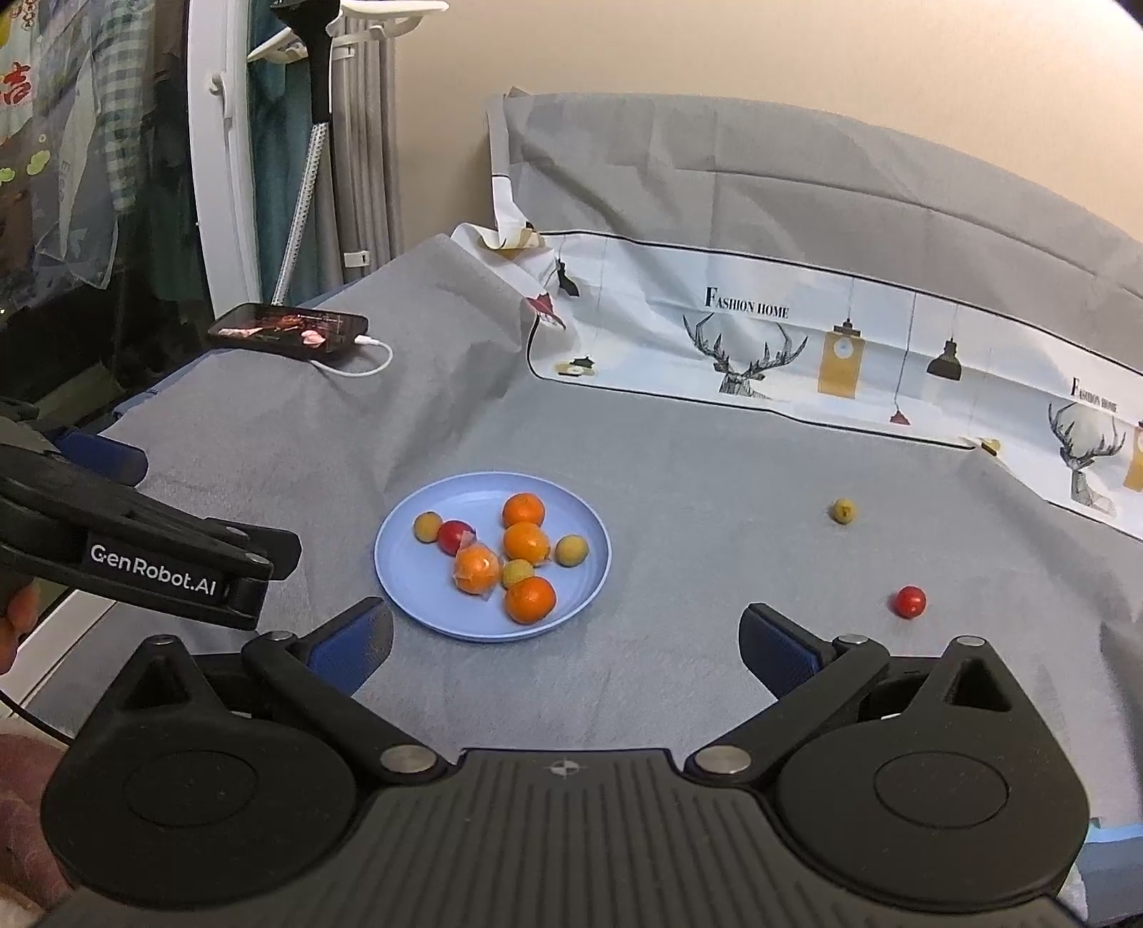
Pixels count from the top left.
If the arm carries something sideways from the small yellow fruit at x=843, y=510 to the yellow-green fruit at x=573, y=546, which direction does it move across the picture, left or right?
left

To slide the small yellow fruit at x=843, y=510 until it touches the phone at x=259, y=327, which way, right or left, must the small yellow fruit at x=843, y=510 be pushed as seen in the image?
left

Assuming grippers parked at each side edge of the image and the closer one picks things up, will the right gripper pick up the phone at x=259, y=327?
no

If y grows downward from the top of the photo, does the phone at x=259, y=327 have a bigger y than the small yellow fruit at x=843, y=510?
no

